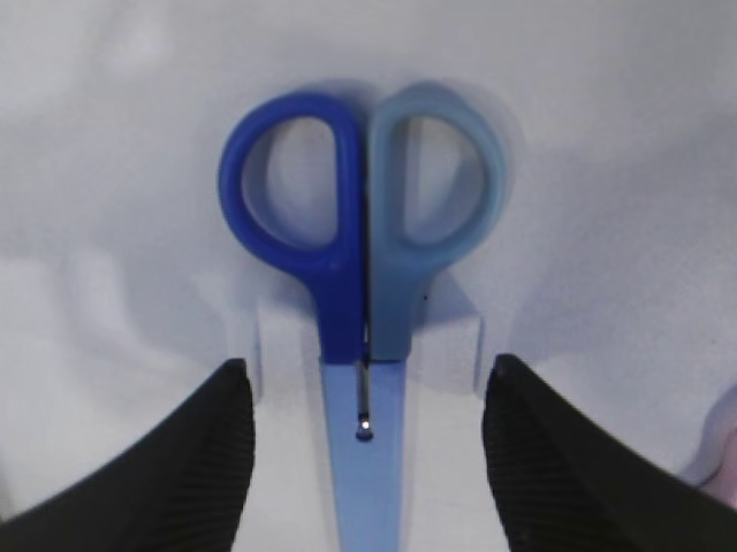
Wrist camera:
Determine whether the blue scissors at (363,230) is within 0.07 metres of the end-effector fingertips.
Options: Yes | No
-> Yes
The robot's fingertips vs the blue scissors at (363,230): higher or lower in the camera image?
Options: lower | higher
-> lower
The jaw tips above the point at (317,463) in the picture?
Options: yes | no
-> yes
